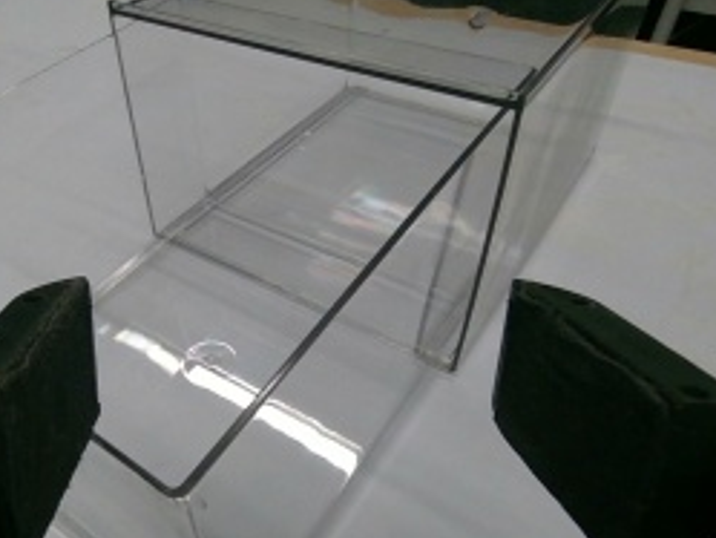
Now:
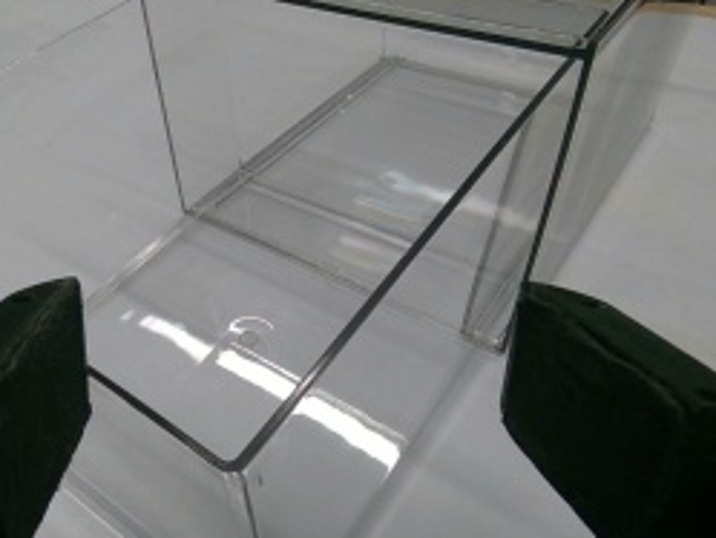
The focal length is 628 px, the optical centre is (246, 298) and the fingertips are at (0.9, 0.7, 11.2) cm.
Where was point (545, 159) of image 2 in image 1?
[485, 195]
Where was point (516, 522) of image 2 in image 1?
[464, 530]
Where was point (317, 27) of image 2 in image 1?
[280, 65]
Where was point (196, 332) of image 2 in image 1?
[168, 348]
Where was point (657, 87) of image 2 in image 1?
[597, 120]
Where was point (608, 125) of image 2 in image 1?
[550, 156]
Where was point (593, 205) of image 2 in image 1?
[539, 231]
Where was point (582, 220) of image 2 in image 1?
[528, 245]
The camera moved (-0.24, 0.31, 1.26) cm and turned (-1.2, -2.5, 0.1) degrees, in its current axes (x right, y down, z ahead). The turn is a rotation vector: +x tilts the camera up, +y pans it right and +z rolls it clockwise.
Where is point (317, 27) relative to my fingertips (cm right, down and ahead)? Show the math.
Same point in image 1: (280, 65)
Lens distortion: small
With the camera's turn undone = (280, 65) rotated by (1.2, 2.5, -0.1) degrees = (308, 49)
Disparity in y = 49 - 27 = 22 px
Pixels from centre = 49 - 298 = -249 px
Depth = (focal length × move down - pixels from centre × move ahead) / disparity = (628 × 0.31 - (-249) × 1.26) / 22 = (194.68 - (-313.74)) / 22 = 508.42 / 22 = 23.1 cm
Right of the camera = (x - centre x) × depth / focal length = (317 - 246) × 23.1 / 628 = 2.6 cm
Down from the camera = (y - centre y) × depth / focal length = (27 - 298) × 23.1 / 628 = -10.0 cm
From the fingertips = (right, down, depth) - fingertips = (2.6, -10.0, 23.1) - (0.9, 0.7, 11.2) = (1.7, -10.7, 11.9) cm
Between the fingers? no
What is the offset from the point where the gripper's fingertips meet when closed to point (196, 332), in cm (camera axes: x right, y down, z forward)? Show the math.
Same point in image 1: (168, 348)
Lens distortion: small
With the camera's turn undone = (168, 348) rotated by (1.2, 2.5, -0.1) degrees = (196, 335)
Disparity in y = 335 - 332 = 3 px, too small to triangulate
Depth by eye ≈ 24.5 cm
Right of the camera = (x - centre x) × depth / focal length = (196 - 246) × 24.5 / 628 = -2.0 cm
Down from the camera = (y - centre y) × depth / focal length = (332 - 298) × 24.5 / 628 = 1.3 cm
From the fingertips = (right, down, depth) - fingertips = (-2.0, 1.3, 24.5) - (0.9, 0.7, 11.2) = (-2.9, 0.6, 13.3) cm
Between the fingers? no
